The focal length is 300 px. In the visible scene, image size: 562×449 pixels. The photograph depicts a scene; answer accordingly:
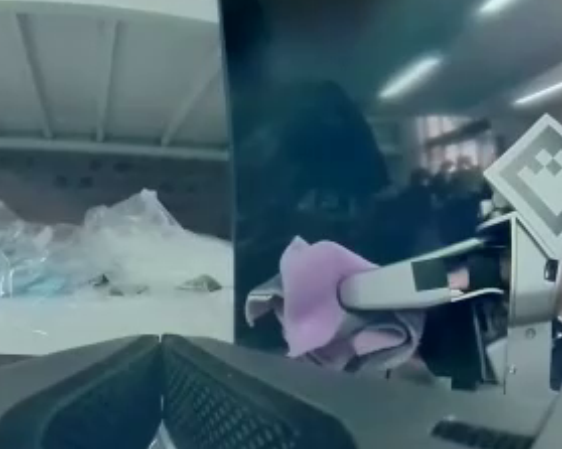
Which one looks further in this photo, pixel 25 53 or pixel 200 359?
pixel 25 53

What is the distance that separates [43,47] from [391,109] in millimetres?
564

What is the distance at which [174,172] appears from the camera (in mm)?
1005

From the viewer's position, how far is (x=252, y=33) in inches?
12.19

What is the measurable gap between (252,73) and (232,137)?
3.08 inches

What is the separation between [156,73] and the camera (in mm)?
528

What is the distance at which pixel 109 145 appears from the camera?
83.2cm

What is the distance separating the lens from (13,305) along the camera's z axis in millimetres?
210

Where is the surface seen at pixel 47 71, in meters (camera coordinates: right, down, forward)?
(-0.440, -0.307, 0.426)

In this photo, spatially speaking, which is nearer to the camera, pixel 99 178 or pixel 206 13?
pixel 206 13

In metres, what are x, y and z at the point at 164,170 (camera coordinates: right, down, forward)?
(-0.396, -0.188, 0.985)

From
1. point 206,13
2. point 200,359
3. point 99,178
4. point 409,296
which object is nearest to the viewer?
point 200,359

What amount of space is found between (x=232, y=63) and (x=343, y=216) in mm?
202

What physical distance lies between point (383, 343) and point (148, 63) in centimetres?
56.7

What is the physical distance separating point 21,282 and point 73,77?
1.574ft

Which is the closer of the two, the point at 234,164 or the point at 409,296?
the point at 409,296

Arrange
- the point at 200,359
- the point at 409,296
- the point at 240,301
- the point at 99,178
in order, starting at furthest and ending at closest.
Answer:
1. the point at 99,178
2. the point at 240,301
3. the point at 409,296
4. the point at 200,359

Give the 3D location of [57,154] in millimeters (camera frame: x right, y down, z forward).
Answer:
(-703, -223, 771)

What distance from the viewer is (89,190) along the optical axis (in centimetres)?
83.3

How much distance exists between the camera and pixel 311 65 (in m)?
0.335

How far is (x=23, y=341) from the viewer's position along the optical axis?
8.37 inches

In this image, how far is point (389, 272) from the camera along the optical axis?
0.723 ft

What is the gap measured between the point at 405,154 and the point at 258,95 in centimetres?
19.0
